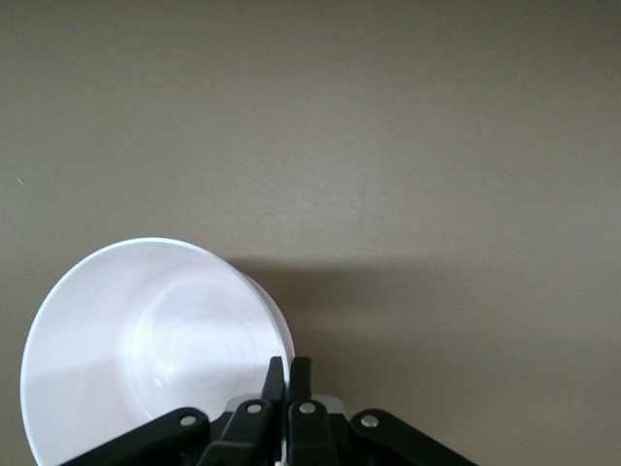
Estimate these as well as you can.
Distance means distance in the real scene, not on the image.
dist the point at <490, 311> to the point at <550, 122>: 14 cm
the point at <54, 354> depth value: 17 cm
the point at <191, 311> camera distance: 20 cm
camera-to-point at <550, 122> distance: 26 cm
the point at <174, 79> camera depth: 26 cm
